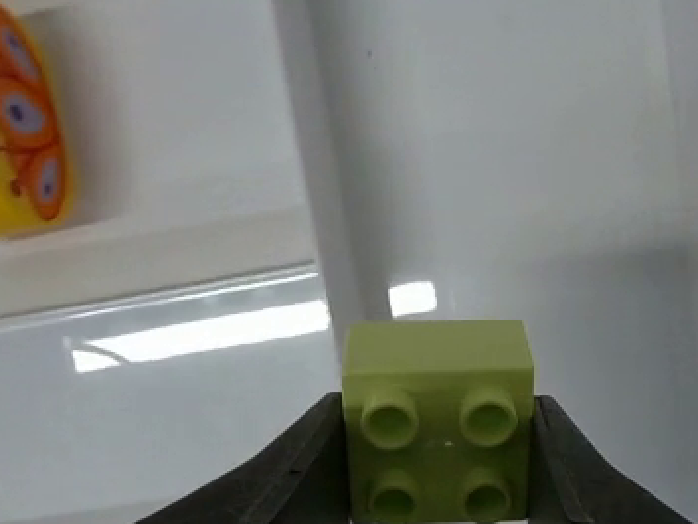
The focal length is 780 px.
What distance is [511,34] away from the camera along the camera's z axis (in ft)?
0.72

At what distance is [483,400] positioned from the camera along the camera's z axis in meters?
0.12

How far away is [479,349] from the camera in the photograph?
12.9 cm

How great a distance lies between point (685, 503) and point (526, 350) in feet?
0.39

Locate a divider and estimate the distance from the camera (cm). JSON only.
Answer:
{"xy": [301, 143], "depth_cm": 22.7}

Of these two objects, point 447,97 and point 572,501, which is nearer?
point 572,501

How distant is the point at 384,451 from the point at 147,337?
135mm

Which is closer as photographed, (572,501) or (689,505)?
(572,501)

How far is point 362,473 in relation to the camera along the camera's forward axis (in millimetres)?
130

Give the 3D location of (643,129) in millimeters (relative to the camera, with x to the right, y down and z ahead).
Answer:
(82, -37, 211)

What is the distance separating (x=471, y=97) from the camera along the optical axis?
222 millimetres

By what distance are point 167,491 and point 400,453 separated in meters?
0.14

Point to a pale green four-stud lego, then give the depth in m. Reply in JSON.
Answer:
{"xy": [437, 424], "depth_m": 0.125}

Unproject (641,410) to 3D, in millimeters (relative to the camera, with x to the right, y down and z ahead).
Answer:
(84, 43, 212)

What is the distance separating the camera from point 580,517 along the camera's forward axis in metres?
0.08

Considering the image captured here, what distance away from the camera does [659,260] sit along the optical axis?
0.21 metres

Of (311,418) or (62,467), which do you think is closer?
(311,418)

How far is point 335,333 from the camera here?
0.742ft

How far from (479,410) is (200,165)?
14.2 cm
